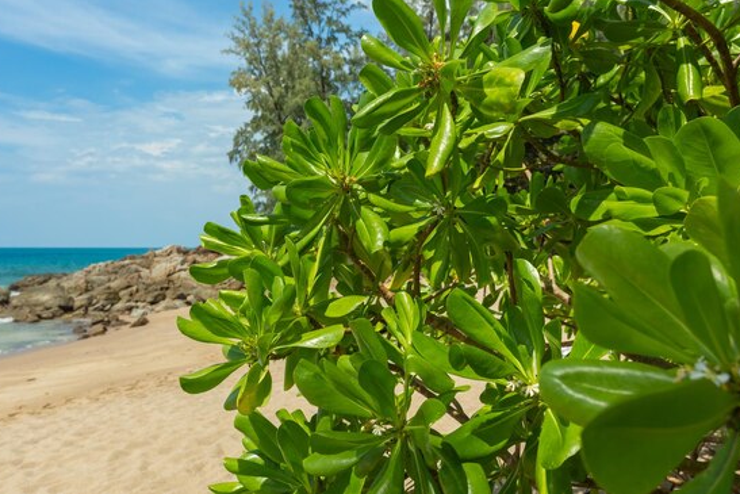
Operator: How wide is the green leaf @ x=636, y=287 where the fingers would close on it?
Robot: 8 centimetres.
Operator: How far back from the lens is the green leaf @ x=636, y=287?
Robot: 57 centimetres.
